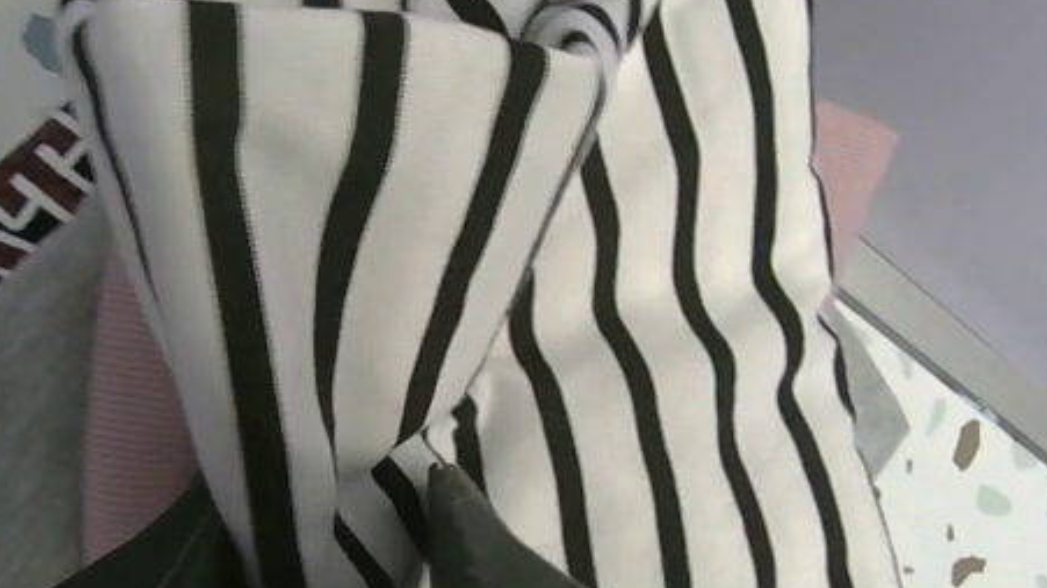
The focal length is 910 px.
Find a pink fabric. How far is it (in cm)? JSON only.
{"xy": [853, 147], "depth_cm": 21.0}
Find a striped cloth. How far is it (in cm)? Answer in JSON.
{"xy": [460, 191], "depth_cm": 11.2}
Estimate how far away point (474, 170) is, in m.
0.113
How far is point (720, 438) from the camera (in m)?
0.178
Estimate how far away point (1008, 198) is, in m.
0.279
